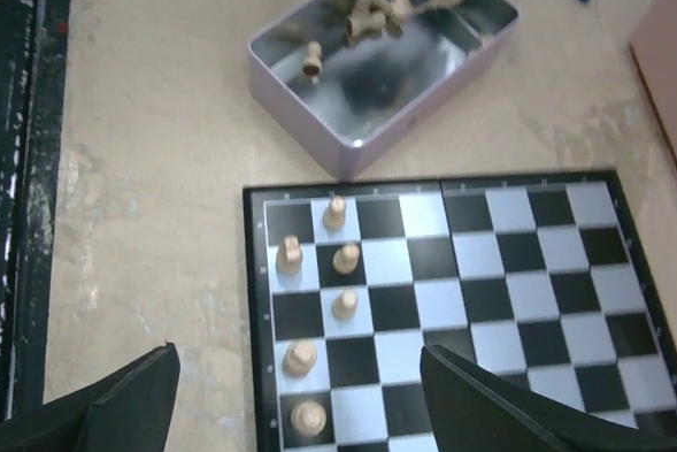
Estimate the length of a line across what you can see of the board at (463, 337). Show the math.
Real size: about 28.0 cm
Edges: (252, 349), (665, 326)
Size in pixels = sqrt((665 - 252)^2 + (349 - 326)^2) = 414 px
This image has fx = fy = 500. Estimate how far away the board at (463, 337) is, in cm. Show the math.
Distance from the camera = focal length * real size / size in pixels = 500 * 28.0 / 414 = 33.8 cm
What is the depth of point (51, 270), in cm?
33.7
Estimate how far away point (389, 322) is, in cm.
32.5
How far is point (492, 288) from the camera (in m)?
0.34
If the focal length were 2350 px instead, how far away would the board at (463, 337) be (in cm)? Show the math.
Distance from the camera = focal length * real size / size in pixels = 2350 * 28.0 / 414 = 158.9 cm
